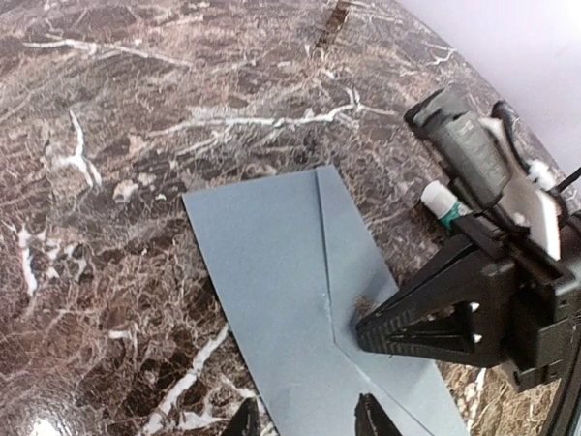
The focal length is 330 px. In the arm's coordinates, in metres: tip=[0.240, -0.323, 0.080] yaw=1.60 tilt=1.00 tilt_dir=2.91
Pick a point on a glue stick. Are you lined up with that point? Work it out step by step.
Glue stick: pixel (440, 201)
Going straight down, the gripper lands at: (258, 410)
Gap right in the image: about 0.130 m
Gap up in the image: about 0.143 m
Image right, in the arm's axes = (cos(yaw), sin(yaw)) = (cos(1.60), sin(1.60)) = (-0.029, 1.000)
Image up, in the arm's axes = (-sin(yaw), cos(yaw)) = (-1.000, -0.029)
Move = gap right * image right + gap up * image up = 0.130 * (-0.029, 1.000) + 0.143 * (-1.000, -0.029) = (-0.147, 0.126) m
New position = tip + move = (0.240, -0.323) + (-0.147, 0.126) = (0.093, -0.197) m
Distance to move = sqrt((-0.147)^2 + 0.126^2) = 0.194 m
Lined up (within 0.02 m)? 0.194 >= 0.02, so no
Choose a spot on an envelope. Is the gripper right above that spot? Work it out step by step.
Envelope: pixel (291, 256)
Going straight down, the gripper lands at: (258, 410)
Gap right in the image: about 0.017 m
Gap up in the image: about 0.087 m
Image right, in the arm's axes = (cos(yaw), sin(yaw)) = (cos(1.60), sin(1.60)) = (-0.029, 1.000)
Image up, in the arm's axes = (-sin(yaw), cos(yaw)) = (-1.000, -0.029)
Move = gap right * image right + gap up * image up = 0.017 * (-0.029, 1.000) + 0.087 * (-1.000, -0.029) = (-0.087, 0.014) m
New position = tip + move = (0.240, -0.323) + (-0.087, 0.014) = (0.153, -0.309) m
Distance to move = sqrt((-0.087)^2 + 0.014^2) = 0.088 m
Lined up (within 0.02 m)? 0.088 >= 0.02, so no
